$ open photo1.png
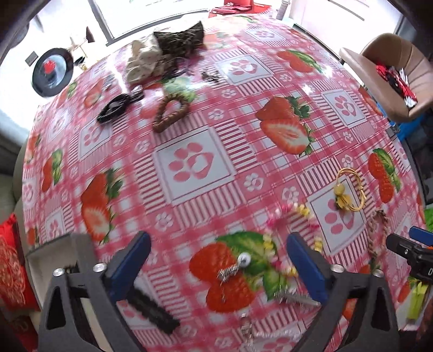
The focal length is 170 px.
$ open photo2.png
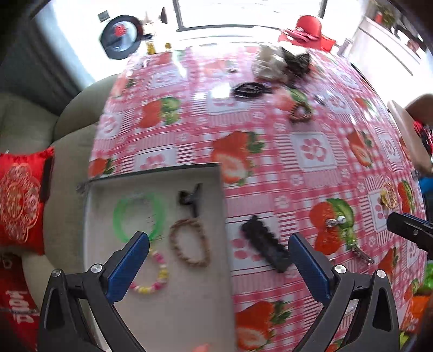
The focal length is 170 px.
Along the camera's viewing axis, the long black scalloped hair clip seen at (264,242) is 19.0 centimeters out.
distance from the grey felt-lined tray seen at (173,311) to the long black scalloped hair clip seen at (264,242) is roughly 14.9 centimeters
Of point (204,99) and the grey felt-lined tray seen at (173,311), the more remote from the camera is point (204,99).
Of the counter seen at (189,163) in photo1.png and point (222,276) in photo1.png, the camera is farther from the counter seen at (189,163) in photo1.png.
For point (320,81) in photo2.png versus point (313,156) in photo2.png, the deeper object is point (320,81) in photo2.png.
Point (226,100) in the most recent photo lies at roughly 27.8 centimeters from the camera.
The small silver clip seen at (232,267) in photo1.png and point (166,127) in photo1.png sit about 16.3 centimeters from each other.
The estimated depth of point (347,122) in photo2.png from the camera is 25.1 centimeters.
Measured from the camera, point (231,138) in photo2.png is 24.8 centimeters away.
